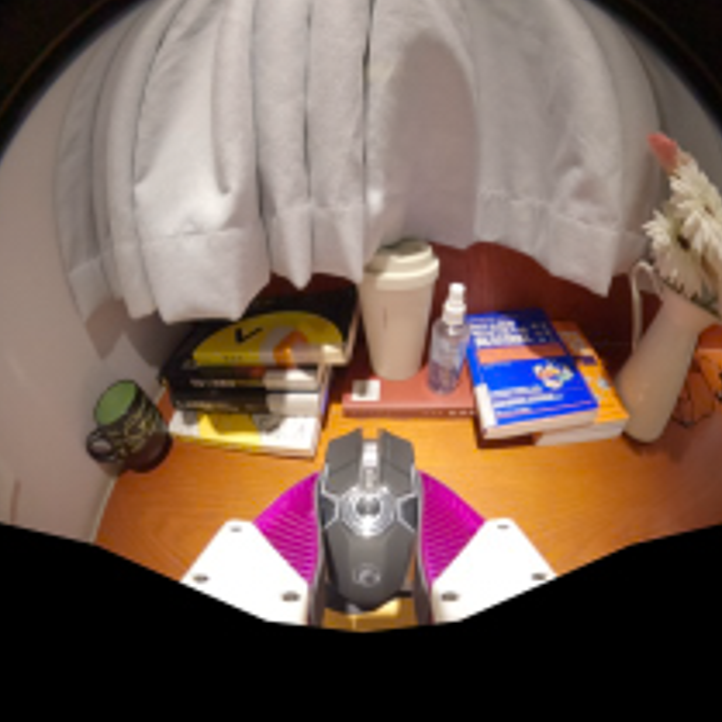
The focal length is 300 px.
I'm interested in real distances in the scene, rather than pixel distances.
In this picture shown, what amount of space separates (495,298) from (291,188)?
0.346m

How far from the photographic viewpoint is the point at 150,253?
182mm

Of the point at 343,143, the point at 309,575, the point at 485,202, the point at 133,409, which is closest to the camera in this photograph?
the point at 309,575

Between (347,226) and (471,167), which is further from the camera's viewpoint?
(471,167)

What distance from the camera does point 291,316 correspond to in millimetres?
397

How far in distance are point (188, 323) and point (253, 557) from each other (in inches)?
20.49

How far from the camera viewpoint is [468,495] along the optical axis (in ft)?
0.913

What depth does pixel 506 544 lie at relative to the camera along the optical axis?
79mm

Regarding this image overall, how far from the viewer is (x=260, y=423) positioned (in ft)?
1.124

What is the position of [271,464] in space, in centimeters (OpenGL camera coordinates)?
(-10.5, -12.1, -32.7)

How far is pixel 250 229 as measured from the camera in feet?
0.626

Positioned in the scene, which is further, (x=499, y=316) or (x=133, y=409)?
(x=499, y=316)

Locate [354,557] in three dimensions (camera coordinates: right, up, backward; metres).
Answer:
(-0.003, -0.076, -0.099)

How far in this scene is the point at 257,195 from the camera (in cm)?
18.8

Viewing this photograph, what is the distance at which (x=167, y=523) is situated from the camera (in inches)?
10.18

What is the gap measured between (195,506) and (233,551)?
0.274m

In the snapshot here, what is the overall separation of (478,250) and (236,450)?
1.362ft

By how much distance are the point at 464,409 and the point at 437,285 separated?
0.183m

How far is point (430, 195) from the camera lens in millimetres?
270

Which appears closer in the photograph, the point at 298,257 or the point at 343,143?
the point at 343,143

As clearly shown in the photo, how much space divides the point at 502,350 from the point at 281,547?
0.364m

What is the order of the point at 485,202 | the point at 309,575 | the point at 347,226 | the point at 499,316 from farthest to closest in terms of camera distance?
the point at 499,316 → the point at 485,202 → the point at 347,226 → the point at 309,575

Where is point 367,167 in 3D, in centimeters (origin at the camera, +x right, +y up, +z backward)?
(0.5, 15.2, -20.2)
